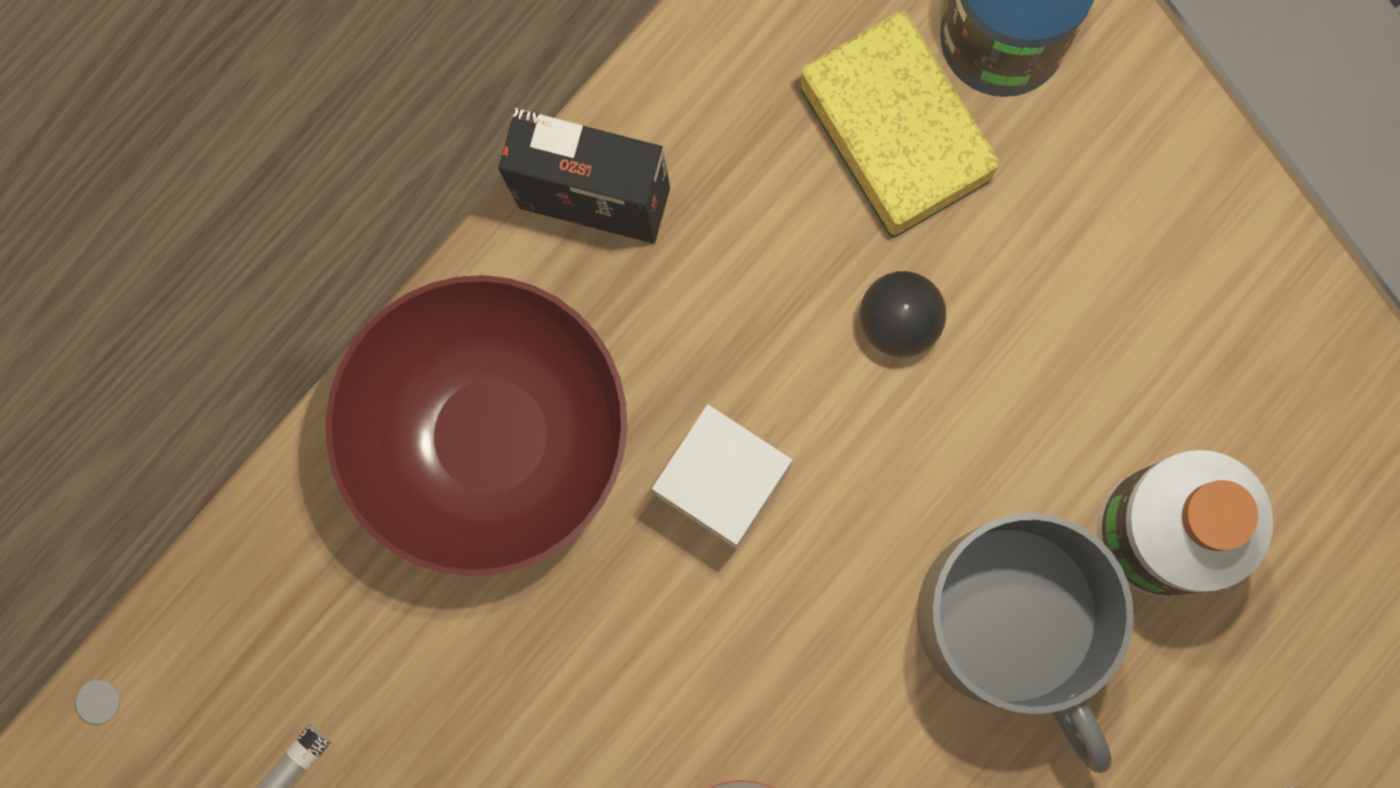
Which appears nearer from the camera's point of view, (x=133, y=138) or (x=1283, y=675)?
(x=1283, y=675)

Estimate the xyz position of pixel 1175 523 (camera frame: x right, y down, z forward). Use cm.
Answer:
(20.9, 5.7, 85.5)

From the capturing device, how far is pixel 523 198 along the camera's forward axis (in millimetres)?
961

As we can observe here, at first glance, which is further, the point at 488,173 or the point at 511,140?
the point at 488,173

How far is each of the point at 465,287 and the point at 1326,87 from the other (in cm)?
44.1

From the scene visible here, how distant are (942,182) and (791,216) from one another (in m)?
0.082

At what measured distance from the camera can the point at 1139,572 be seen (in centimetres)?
90.3

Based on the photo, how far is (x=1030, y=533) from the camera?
0.961 m

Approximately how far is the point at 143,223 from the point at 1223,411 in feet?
3.971

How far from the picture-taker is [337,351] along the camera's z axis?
72.70 inches

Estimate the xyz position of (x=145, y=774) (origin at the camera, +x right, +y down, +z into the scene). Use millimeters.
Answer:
(-273, 188, 960)

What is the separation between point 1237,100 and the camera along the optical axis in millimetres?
983

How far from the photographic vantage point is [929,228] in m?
0.985

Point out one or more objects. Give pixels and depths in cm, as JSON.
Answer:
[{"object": "sponge", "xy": [898, 124], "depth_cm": 95.6}, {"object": "bowl", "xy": [476, 425], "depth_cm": 97.4}]

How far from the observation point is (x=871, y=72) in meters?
0.960

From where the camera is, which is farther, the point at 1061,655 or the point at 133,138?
the point at 133,138

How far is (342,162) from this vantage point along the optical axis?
73.62 inches

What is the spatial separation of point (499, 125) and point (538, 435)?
37.29 inches
